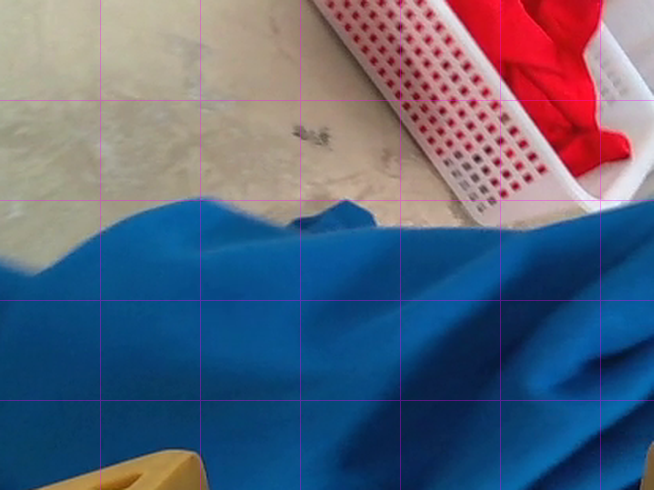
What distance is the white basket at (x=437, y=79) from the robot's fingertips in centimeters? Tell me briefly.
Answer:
approx 36.4 cm
